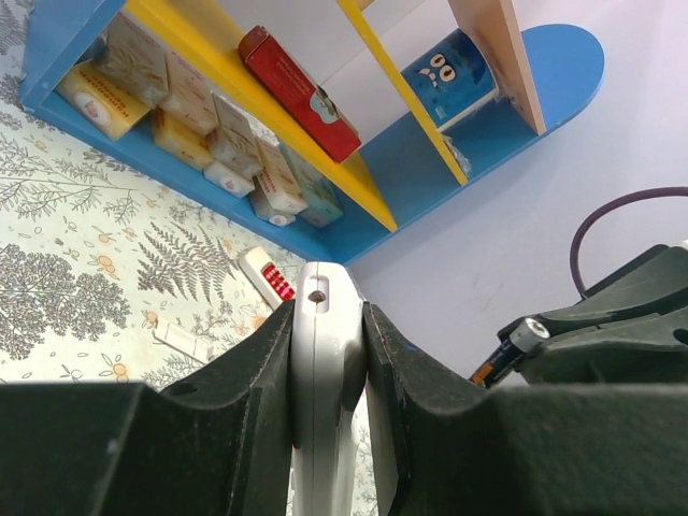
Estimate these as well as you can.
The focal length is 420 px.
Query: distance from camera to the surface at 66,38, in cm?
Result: 34 cm
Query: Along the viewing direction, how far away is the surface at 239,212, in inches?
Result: 22 in
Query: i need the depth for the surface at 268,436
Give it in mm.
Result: 76 mm
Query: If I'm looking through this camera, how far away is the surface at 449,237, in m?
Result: 0.82 m
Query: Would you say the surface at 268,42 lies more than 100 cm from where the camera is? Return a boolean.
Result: false
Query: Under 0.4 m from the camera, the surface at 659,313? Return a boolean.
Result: true
